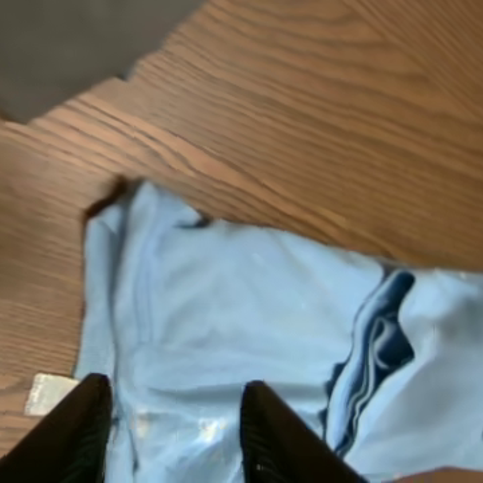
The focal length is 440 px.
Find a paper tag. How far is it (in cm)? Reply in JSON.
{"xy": [52, 387], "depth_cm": 25.8}
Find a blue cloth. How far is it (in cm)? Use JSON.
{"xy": [393, 348], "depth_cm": 35.4}
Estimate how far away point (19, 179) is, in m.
0.224
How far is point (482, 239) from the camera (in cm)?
38.3
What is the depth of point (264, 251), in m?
0.294
